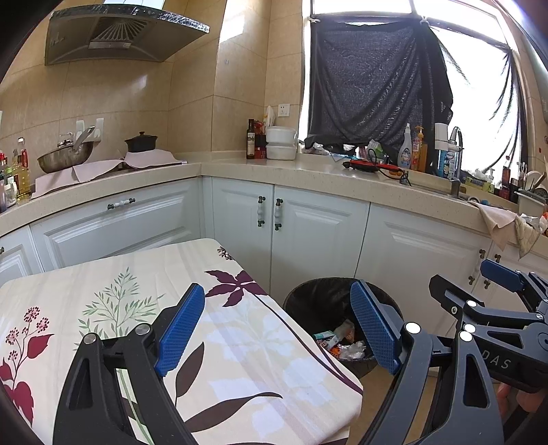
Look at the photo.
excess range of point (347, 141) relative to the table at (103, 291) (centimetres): 77.5
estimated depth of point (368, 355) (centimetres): 38.6
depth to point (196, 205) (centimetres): 95.2
